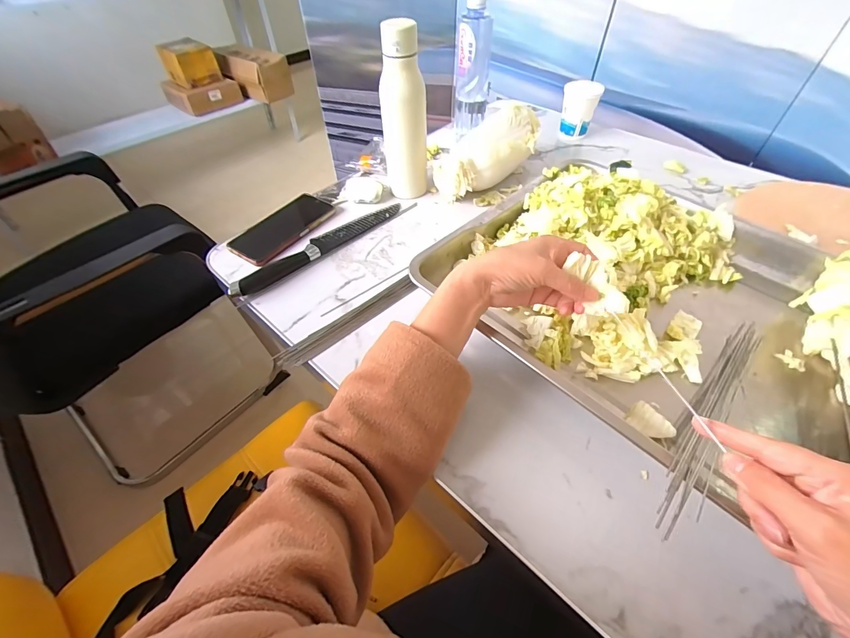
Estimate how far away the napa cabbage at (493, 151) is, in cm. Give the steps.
Opposite edges: (440, 195), (535, 113)
Real size across the view ≈ 21.2 cm
Size in the image = sqrt((535 - 440)^2 + (195 - 113)^2) = 125 px
Focal length ≈ 380 px
Depth = focal length * real size / size in the image = 380 * 21.2 / 125 = 64.4 cm
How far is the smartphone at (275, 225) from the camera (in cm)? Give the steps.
Opposite edges: (240, 257), (326, 200)
Real size across the view ≈ 16.5 cm
Size in the image = sqrt((326 - 240)^2 + (257 - 200)^2) = 103 px
Depth = focal length * real size / size in the image = 380 * 16.5 / 103 = 60.9 cm
